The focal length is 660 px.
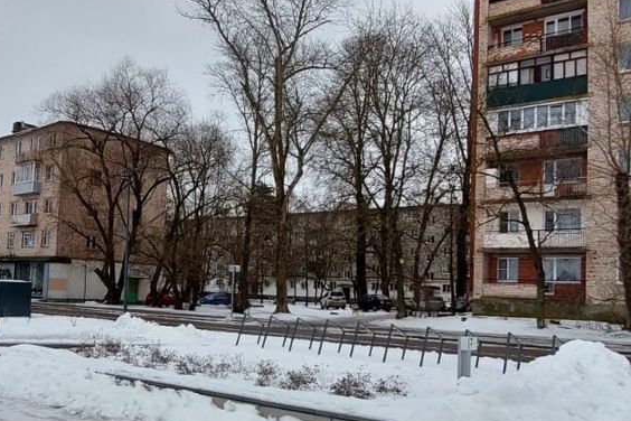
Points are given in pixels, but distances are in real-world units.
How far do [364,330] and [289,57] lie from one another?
2056cm

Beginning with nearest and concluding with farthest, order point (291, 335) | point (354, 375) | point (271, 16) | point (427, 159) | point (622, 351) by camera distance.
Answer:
point (354, 375) → point (291, 335) → point (622, 351) → point (271, 16) → point (427, 159)

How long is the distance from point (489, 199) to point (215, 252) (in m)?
22.3

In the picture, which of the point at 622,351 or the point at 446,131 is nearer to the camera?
the point at 622,351

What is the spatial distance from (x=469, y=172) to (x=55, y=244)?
3640cm

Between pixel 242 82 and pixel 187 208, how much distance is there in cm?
1743

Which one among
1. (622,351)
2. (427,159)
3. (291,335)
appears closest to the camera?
(291,335)

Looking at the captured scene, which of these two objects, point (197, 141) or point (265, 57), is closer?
point (265, 57)

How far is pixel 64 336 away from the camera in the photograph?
17.8 metres

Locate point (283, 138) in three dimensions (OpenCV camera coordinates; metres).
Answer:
(-1.88, -4.08, 37.87)

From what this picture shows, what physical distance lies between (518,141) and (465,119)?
504 cm

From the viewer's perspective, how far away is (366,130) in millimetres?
38564

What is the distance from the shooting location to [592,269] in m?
34.4

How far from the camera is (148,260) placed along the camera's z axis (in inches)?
1925

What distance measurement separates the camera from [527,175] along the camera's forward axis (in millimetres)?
37409

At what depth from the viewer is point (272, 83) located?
36.1 meters

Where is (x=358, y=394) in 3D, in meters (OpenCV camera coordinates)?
(0.61, 2.62, 9.35)

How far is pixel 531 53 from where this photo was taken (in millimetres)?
38541

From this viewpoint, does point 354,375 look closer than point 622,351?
Yes

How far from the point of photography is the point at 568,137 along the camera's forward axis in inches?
1400

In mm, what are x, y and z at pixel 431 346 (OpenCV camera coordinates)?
(3158, 3764, 18429)

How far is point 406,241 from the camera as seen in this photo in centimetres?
6795

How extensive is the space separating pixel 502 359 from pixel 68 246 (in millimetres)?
48460
